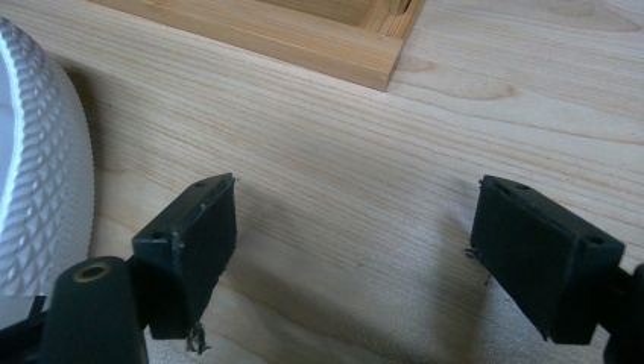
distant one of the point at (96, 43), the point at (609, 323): point at (96, 43)
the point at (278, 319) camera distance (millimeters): 94
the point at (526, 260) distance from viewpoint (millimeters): 71
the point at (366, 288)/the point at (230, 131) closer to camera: point at (366, 288)
